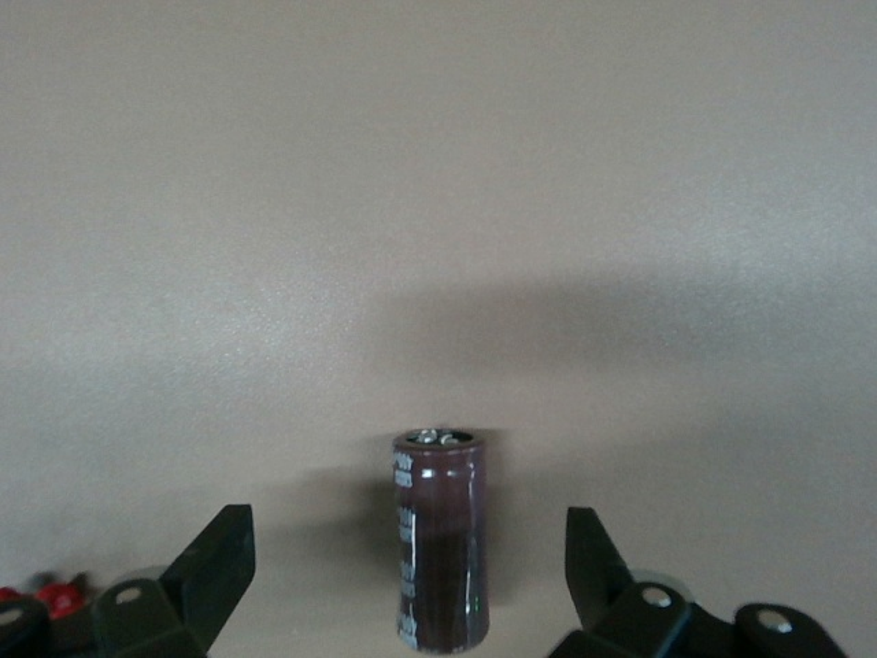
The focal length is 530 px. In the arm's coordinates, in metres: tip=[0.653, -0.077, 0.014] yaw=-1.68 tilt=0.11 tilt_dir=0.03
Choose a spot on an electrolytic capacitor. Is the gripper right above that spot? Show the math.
Electrolytic capacitor: pixel (440, 465)
Where the gripper would land: (409, 535)
Error right in the picture: about 0.011 m
Error up in the picture: about 0.023 m
Picture right, in the arm's axes = (cos(yaw), sin(yaw)) = (cos(-1.68), sin(-1.68)) = (-0.109, -0.994)
Picture up, in the arm's axes = (-sin(yaw), cos(yaw)) = (0.994, -0.109)
Move = error right * picture right + error up * picture up = 0.011 * (-0.109, -0.994) + 0.023 * (0.994, -0.109) = (0.022, -0.013) m
Target = tip + move = (0.653, -0.077) + (0.022, -0.013) = (0.675, -0.090) m
Distance to move = sqrt(0.022^2 + (-0.013)^2) = 0.026 m
Lined up (within 0.02 m)? 0.026 >= 0.02, so no
